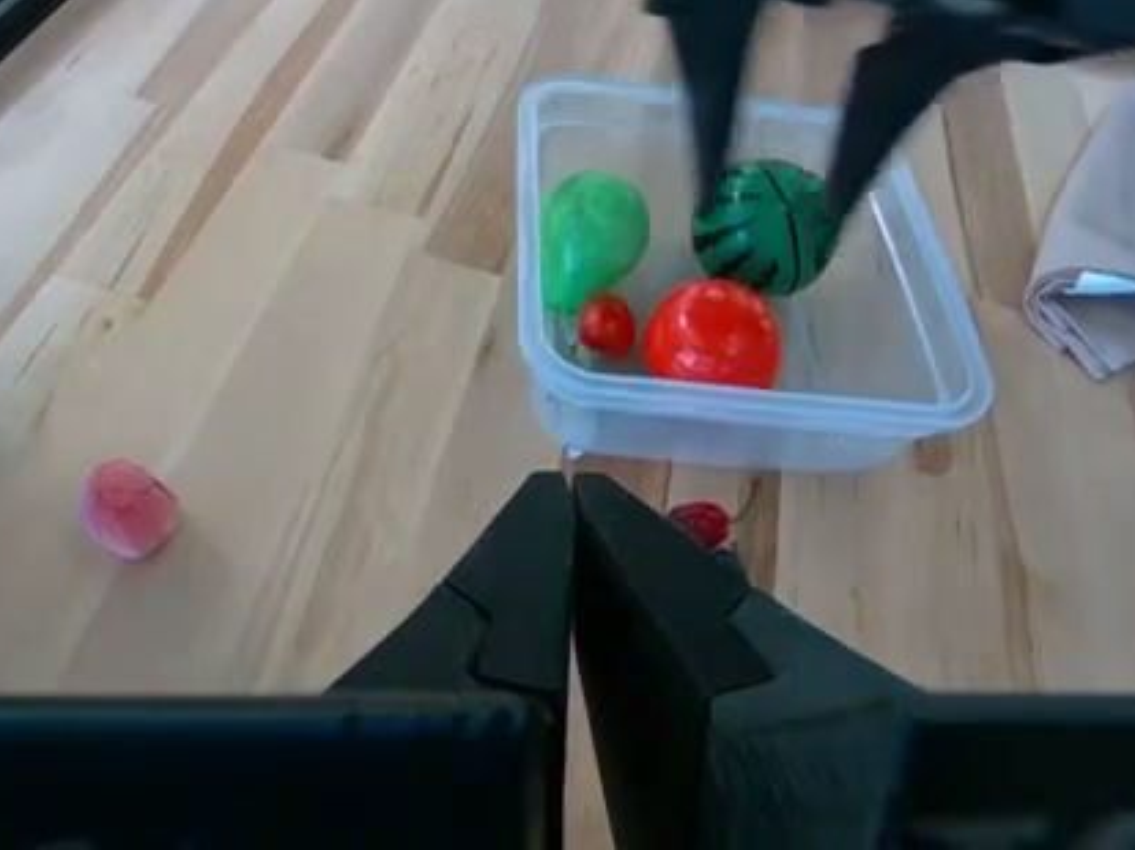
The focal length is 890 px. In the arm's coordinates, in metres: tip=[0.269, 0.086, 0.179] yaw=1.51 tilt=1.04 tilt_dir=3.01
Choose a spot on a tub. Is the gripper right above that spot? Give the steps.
Tub: pixel (744, 398)
Where the gripper would land: (452, 849)
Gap right in the picture: about 0.090 m
Gap up in the picture: about 0.131 m
Picture right, in the arm's axes = (cos(yaw), sin(yaw)) = (cos(1.51), sin(1.51)) = (0.061, 0.998)
Picture up, in the arm's axes = (-sin(yaw), cos(yaw)) = (-0.998, 0.061)
Move = gap right * picture right + gap up * picture up = 0.090 * (0.061, 0.998) + 0.131 * (-0.998, 0.061) = (-0.125, 0.098) m
Goal = tip + move = (0.269, 0.086) + (-0.125, 0.098) = (0.144, 0.184) m
Length of the move = sqrt((-0.125)^2 + 0.098^2) = 0.159 m
Lined up (within 0.02 m)? 0.159 >= 0.02, so no
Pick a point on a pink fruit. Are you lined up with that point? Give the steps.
Pink fruit: pixel (127, 514)
Where the gripper would land: (452, 849)
Gap right in the picture: about -0.112 m
Gap up in the picture: about 0.091 m
Picture right, in the arm's axes = (cos(yaw), sin(yaw)) = (cos(1.51), sin(1.51)) = (0.061, 0.998)
Picture up, in the arm's axes = (-sin(yaw), cos(yaw)) = (-0.998, 0.061)
Move = gap right * picture right + gap up * picture up = -0.112 * (0.061, 0.998) + 0.091 * (-0.998, 0.061) = (-0.098, -0.106) m
Goal = tip + move = (0.269, 0.086) + (-0.098, -0.106) = (0.171, -0.020) m
Length of the move = sqrt((-0.098)^2 + (-0.106)^2) = 0.144 m
Lined up (within 0.02 m)? 0.144 >= 0.02, so no
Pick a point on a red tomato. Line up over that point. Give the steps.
Red tomato: pixel (708, 333)
Where the gripper would land: (452, 849)
Gap right in the picture: about 0.087 m
Gap up in the picture: about 0.171 m
Picture right, in the arm's axes = (cos(yaw), sin(yaw)) = (cos(1.51), sin(1.51)) = (0.061, 0.998)
Picture up, in the arm's axes = (-sin(yaw), cos(yaw)) = (-0.998, 0.061)
Move = gap right * picture right + gap up * picture up = 0.087 * (0.061, 0.998) + 0.171 * (-0.998, 0.061) = (-0.165, 0.097) m
Goal = tip + move = (0.269, 0.086) + (-0.165, 0.097) = (0.104, 0.183) m
Length of the move = sqrt((-0.165)^2 + 0.097^2) = 0.191 m
Lined up already (within 0.02 m)? 0.191 >= 0.02, so no
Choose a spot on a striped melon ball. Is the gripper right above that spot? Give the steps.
Striped melon ball: pixel (763, 220)
Where the gripper would land: (452, 849)
Gap right in the picture: about 0.115 m
Gap up in the picture: about 0.225 m
Picture right, in the arm's axes = (cos(yaw), sin(yaw)) = (cos(1.51), sin(1.51)) = (0.061, 0.998)
Picture up, in the arm's axes = (-sin(yaw), cos(yaw)) = (-0.998, 0.061)
Move = gap right * picture right + gap up * picture up = 0.115 * (0.061, 0.998) + 0.225 * (-0.998, 0.061) = (-0.218, 0.128) m
Goal = tip + move = (0.269, 0.086) + (-0.218, 0.128) = (0.051, 0.214) m
Length of the move = sqrt((-0.218)^2 + 0.128^2) = 0.253 m
Lined up (within 0.02 m)? 0.253 >= 0.02, so no
